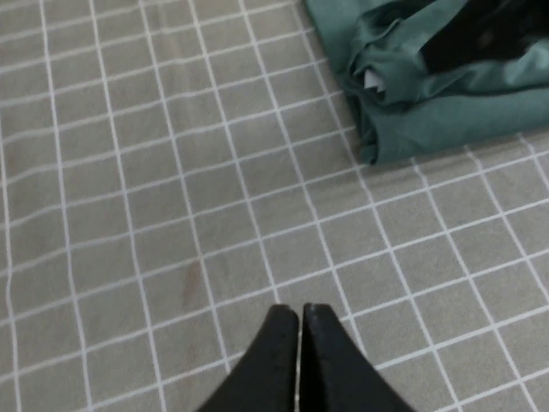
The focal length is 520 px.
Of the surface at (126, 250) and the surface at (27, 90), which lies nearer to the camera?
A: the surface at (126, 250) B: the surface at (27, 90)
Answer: A
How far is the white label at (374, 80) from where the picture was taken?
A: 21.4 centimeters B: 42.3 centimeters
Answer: B
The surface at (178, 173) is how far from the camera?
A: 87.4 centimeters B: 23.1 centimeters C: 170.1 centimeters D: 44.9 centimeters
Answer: D
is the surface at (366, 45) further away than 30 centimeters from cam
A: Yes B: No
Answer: A
